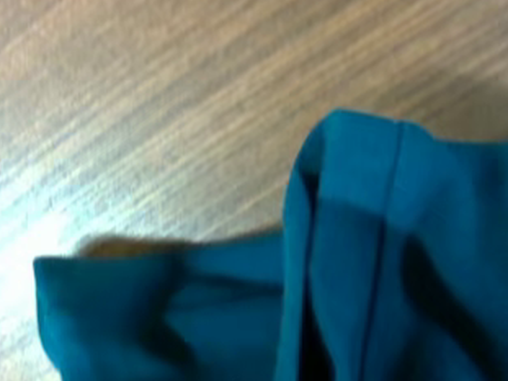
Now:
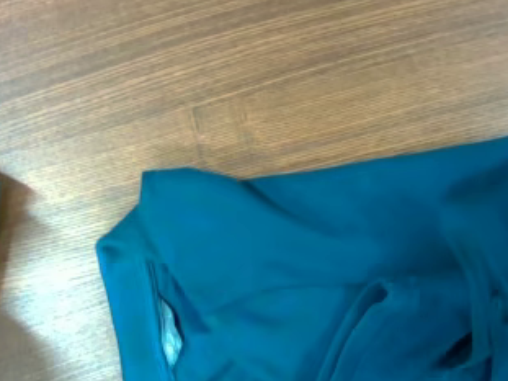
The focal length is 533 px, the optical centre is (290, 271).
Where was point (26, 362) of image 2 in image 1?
out of view
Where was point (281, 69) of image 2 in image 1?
[261, 177]
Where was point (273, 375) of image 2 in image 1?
out of view
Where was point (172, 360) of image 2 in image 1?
out of view
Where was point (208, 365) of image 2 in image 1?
out of view
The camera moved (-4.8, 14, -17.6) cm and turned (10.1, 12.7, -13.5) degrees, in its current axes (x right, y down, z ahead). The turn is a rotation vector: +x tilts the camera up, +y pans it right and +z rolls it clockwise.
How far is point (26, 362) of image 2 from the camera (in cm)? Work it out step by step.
Same point in image 1: out of view, so can't triangulate
Depth ≈ 37.8 cm
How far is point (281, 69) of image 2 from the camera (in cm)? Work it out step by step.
Same point in image 1: (261, 177)
Lens distortion: small
Corrected for the turn = (261, 177) rotated by (-10.1, -12.7, 13.5) degrees = (154, 252)
Disparity in y = 252 - 69 = 183 px
Pixels from centre = 252 - 271 = -19 px
Depth = (focal length * move down - pixels from centre * move ahead) / disparity = (533 * 14 - (-19) * (-17.6)) / 183 = (7462 - 334.4) / 183 = 7127.6 / 183 = 38.9 cm
